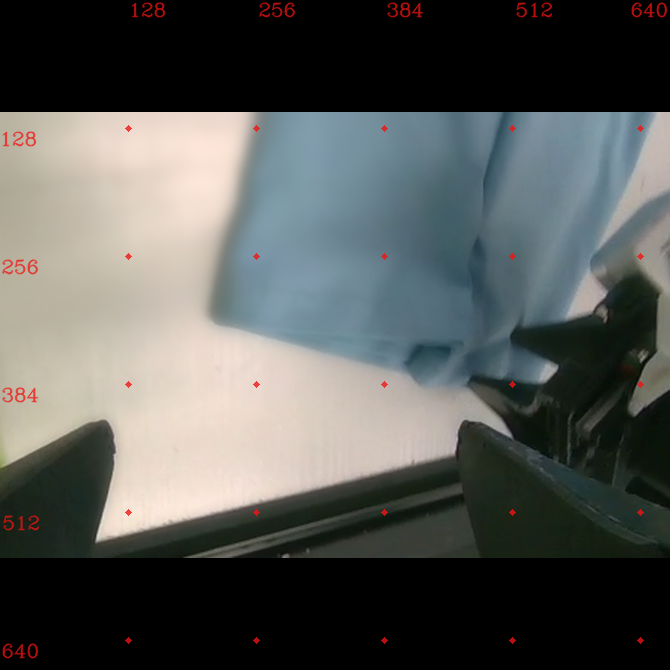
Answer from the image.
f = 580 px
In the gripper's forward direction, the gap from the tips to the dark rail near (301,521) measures 61 mm.
